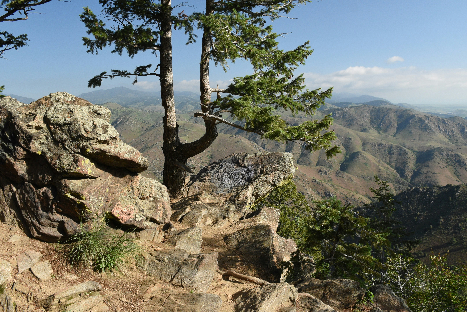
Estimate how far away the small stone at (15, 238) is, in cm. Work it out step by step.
Endpoints: (8, 240), (21, 238)
True size: about 25.4 cm
Size in pixels = sqrt((21 - 8)^2 + (240 - 238)^2) = 13 px
Focal length: about 260 px
Depth = focal length * true size / size in pixels = 260 * 25.4 / 13 = 508.0 cm
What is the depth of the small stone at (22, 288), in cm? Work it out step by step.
Endpoints: (14, 285), (29, 292)
True size: about 25.1 cm
Size in pixels = sqrt((29 - 14)^2 + (292 - 285)^2) = 17 px
Depth = focal length * true size / size in pixels = 260 * 25.1 / 17 = 383.9 cm
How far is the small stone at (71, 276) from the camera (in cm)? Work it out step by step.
Endpoints: (64, 275), (77, 278)
True size: about 23.7 cm
Size in pixels = sqrt((77 - 64)^2 + (278 - 275)^2) = 13 px
Depth = focal length * true size / size in pixels = 260 * 23.7 / 13 = 474.0 cm
